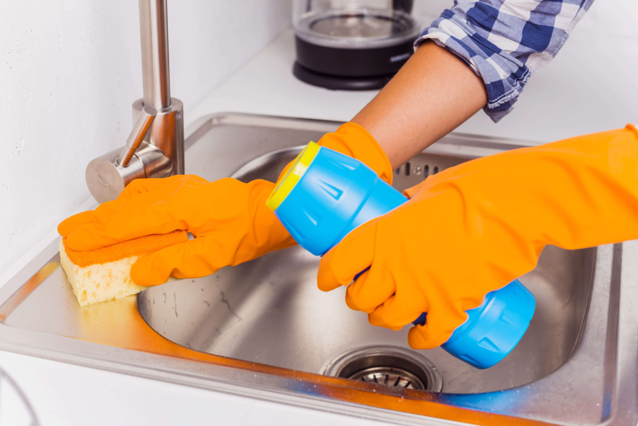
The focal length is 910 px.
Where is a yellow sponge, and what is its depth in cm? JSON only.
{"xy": [111, 267], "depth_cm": 66.7}
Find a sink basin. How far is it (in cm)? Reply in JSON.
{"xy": [326, 323], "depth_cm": 87.1}
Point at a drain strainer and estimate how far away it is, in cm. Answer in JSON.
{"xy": [386, 367], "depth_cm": 84.5}
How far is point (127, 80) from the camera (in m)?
0.84
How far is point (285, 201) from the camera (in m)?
0.59
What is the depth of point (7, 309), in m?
0.66
